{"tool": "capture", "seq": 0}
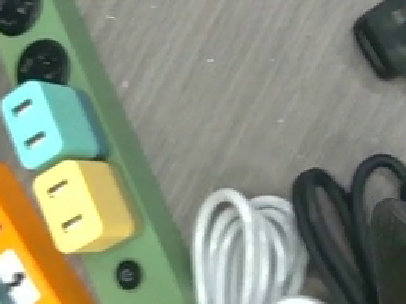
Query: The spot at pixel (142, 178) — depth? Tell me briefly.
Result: Depth: 35.4 cm.
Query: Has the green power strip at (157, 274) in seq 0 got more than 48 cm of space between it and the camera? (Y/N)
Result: N
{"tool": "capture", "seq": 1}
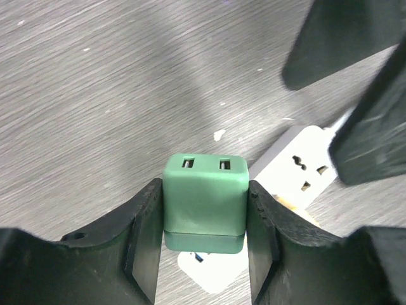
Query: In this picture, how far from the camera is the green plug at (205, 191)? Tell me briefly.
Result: Depth: 12.4 cm.
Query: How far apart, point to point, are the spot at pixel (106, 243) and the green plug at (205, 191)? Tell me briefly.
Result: Around 6.4 cm, point to point.
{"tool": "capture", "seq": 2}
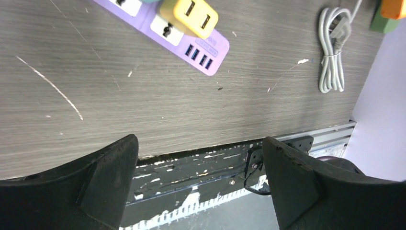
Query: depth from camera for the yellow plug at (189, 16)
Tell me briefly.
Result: Depth: 16.9 cm.
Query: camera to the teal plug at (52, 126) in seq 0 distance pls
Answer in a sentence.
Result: I'd say 30.8 cm.
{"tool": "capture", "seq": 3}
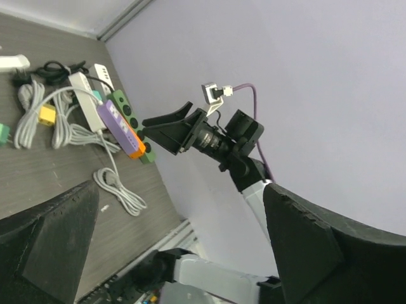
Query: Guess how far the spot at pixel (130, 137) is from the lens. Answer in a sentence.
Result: It's roughly 76.5 cm from the lens.
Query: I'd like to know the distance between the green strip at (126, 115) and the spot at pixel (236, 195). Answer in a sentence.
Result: That's roughly 42.3 cm.
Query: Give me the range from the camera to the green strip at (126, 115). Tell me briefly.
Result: Maybe 82.3 cm.
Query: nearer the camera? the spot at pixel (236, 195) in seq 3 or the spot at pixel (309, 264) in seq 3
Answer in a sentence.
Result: The closer one is the spot at pixel (309, 264) in seq 3.
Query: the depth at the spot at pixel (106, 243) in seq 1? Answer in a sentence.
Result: The depth is 6.5 cm.
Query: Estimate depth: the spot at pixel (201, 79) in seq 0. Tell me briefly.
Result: Roughly 36.3 cm from the viewpoint.
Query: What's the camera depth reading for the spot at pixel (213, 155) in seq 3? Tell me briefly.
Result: Roughly 58.4 cm from the viewpoint.
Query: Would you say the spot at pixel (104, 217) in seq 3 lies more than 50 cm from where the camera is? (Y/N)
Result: Y
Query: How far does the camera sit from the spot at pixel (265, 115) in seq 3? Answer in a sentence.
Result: The depth is 80.4 cm.
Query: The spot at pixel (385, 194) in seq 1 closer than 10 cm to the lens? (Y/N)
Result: N
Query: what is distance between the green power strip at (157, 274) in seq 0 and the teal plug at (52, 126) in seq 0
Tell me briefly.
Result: Estimated: 9.1 cm.
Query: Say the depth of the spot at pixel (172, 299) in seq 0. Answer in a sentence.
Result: It's 33.1 cm away.
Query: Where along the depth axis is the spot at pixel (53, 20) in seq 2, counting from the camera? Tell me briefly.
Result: 18.5 cm.
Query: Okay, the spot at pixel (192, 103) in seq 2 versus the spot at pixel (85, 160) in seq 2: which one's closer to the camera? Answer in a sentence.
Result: The spot at pixel (85, 160) in seq 2 is closer.
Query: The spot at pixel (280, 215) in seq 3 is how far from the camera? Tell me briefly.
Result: Roughly 12.2 cm.
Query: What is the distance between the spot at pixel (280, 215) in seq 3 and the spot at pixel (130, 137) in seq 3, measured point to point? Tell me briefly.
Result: Roughly 69.0 cm in a straight line.
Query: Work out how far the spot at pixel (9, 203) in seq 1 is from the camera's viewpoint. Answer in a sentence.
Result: I'd estimate 23.3 cm.
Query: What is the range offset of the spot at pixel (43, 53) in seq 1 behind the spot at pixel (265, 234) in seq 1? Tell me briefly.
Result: Roughly 14.1 cm farther from the camera.
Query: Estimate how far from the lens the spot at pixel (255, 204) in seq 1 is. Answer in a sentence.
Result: The depth is 10.8 cm.
